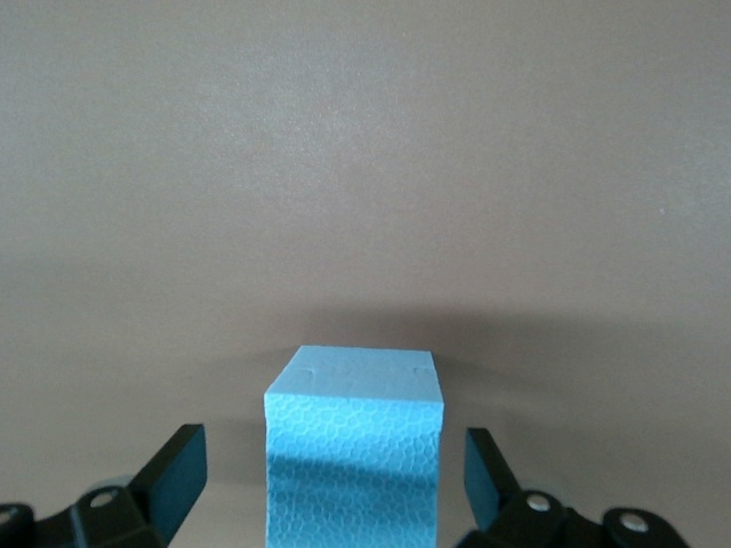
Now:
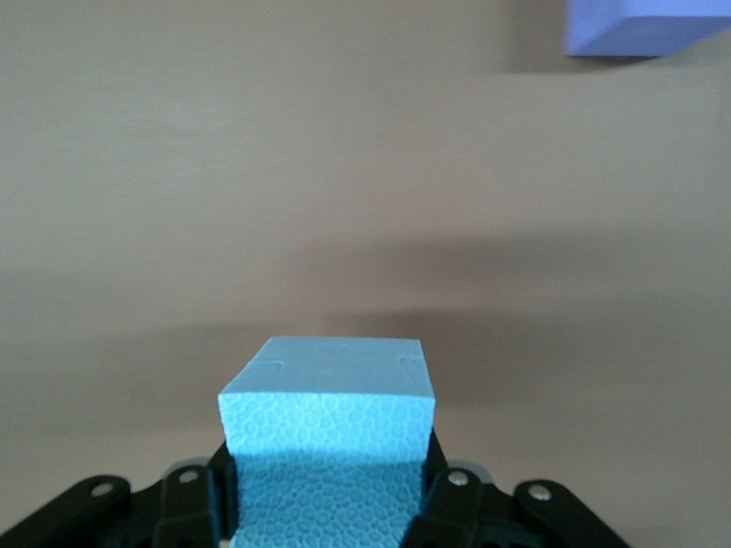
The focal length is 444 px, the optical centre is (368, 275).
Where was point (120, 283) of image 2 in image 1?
[593, 99]
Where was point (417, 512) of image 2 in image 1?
moved
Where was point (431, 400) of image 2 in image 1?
moved
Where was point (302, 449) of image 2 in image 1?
moved
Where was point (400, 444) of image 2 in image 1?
moved
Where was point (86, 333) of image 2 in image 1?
[517, 167]
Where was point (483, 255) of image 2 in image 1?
out of view
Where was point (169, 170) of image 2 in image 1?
out of view
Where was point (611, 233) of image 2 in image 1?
out of view
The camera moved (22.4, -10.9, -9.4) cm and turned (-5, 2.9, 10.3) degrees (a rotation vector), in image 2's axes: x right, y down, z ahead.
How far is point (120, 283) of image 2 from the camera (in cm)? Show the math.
Same point in image 1: (593, 99)
Lens distortion: small
Corrected for the turn = (593, 99) rotated by (5, -2.9, -10.3) degrees = (536, 20)
Shift in x = 536 - 120 = 416 px
Pixels from centre = 536 - 368 = 168 px
Depth = (focal length * move right - pixels from centre * move ahead) / shift = (444 * 22.4 - 168 * (-9.4)) / 416 = (9945.6 - (-1579.2)) / 416 = 11524.8 / 416 = 27.7 cm
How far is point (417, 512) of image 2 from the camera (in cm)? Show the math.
Same point in image 1: it moved, so can't triangulate
Estimated depth ~ 12.5 cm
